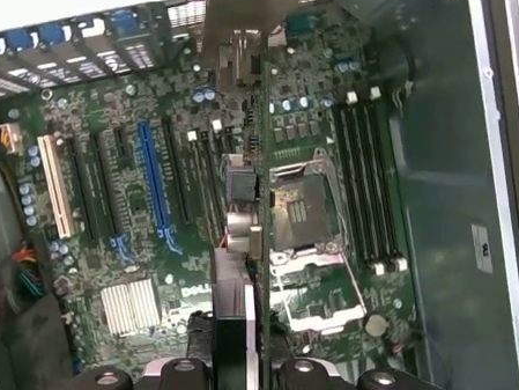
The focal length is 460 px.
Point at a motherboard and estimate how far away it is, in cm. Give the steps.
Location: (120, 160)
Edges: (47, 252), (394, 171)
Span in the image = sqrt((394 - 47)**2 + (252 - 171)**2) = 356 px
Physical span ~ 30.6 cm
Depth = focal length * physical span / span in the image = 460 * 30.6 / 356 = 39.5 cm
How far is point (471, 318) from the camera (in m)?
0.310
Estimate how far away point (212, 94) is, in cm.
37.8
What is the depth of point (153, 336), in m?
0.399
